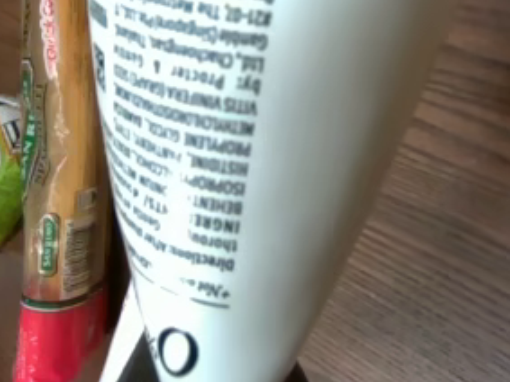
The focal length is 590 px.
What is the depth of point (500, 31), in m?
0.209
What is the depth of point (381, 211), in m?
0.243
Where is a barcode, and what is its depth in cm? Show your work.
Location: (80, 229)
Edge pixels: (76, 295), (79, 221)
Size in the image = sqrt((79 - 76)^2 + (295 - 221)^2) = 74 px
Real size ≈ 4.0 cm
Distance = focal length * real size / size in the image = 590 * 4.0 / 74 = 31.9 cm
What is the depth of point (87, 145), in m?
0.306
